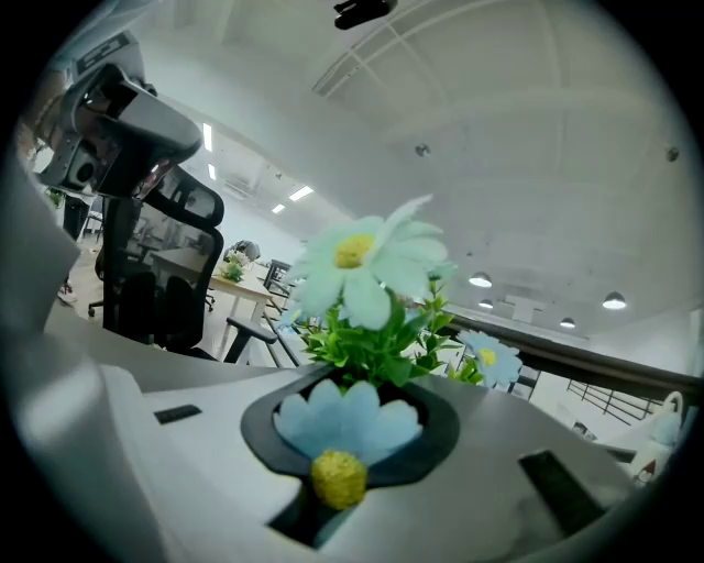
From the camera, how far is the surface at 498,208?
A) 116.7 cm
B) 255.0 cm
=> B
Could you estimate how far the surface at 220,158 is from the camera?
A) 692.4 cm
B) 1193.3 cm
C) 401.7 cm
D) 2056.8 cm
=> C
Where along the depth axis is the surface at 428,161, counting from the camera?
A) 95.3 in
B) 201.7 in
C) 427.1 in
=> A
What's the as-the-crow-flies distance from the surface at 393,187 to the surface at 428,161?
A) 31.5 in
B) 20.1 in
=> A
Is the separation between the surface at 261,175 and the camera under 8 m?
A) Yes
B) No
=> A
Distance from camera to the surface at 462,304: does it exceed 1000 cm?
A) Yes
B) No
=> B
